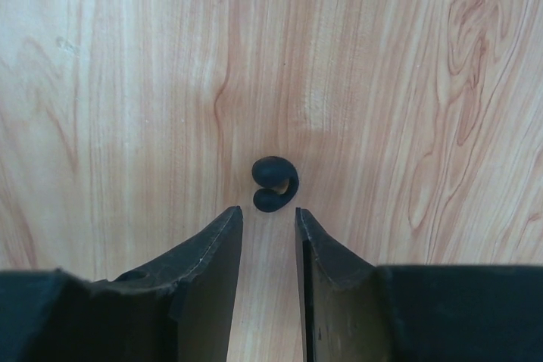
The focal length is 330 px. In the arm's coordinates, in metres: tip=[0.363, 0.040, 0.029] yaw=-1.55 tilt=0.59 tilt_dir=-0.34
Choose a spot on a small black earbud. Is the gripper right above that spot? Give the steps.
Small black earbud: pixel (273, 169)
Spot straight below the gripper: (263, 208)
Gap right in the image ~ 0.004 m
Gap up in the image ~ 0.021 m
Image right, in the arm's axes = (cos(yaw), sin(yaw)) = (cos(-1.55), sin(-1.55)) = (0.021, -1.000)
Image up, in the arm's axes = (-sin(yaw), cos(yaw)) = (1.000, 0.021)
Move = gap right * image right + gap up * image up = 0.004 * (0.021, -1.000) + 0.021 * (1.000, 0.021) = (0.021, -0.004) m
Goal = tip + move = (0.363, 0.040) + (0.021, -0.004) = (0.384, 0.036) m
Distance to move = sqrt(0.021**2 + (-0.004)**2) = 0.021 m
Lined up (within 0.02 m)? 0.021 >= 0.02, so no
